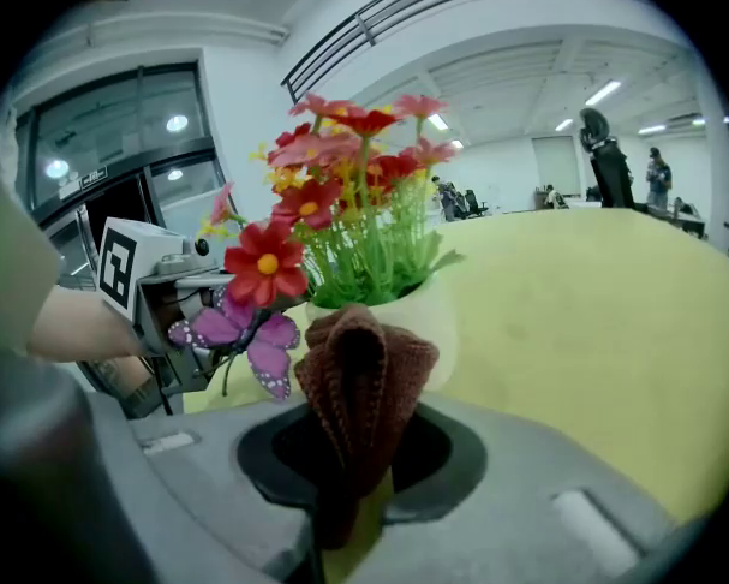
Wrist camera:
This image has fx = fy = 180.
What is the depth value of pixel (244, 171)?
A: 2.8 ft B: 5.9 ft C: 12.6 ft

B: 5.9 ft

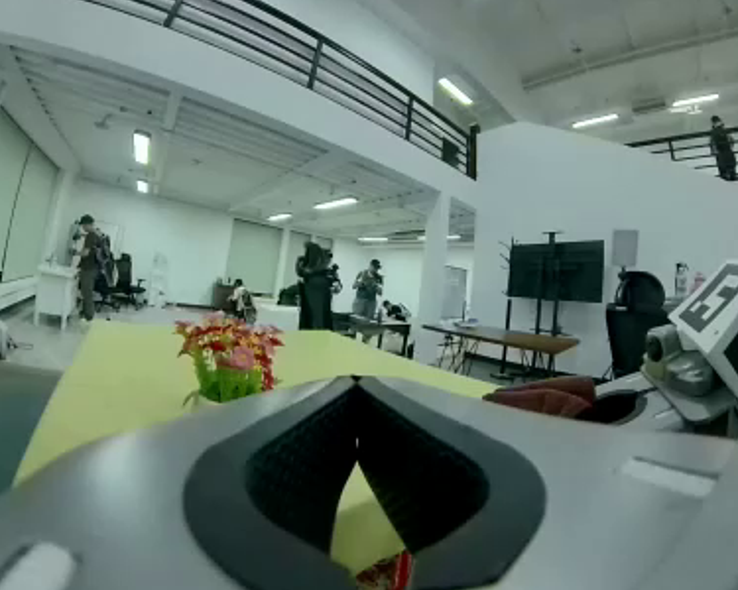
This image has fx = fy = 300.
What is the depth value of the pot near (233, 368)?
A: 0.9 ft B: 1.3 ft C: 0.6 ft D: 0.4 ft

B: 1.3 ft

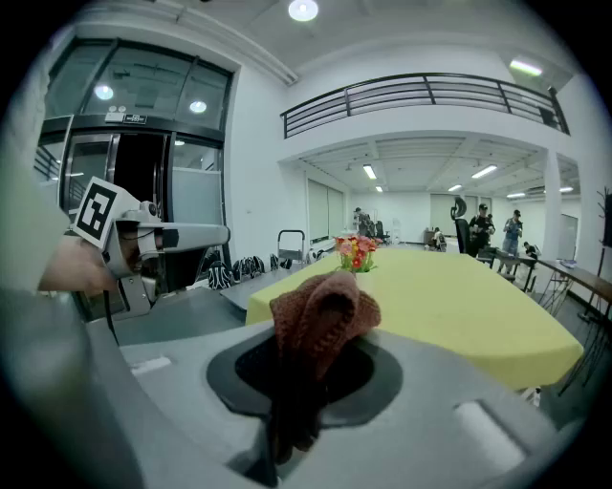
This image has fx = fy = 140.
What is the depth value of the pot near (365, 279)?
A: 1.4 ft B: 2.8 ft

A: 1.4 ft

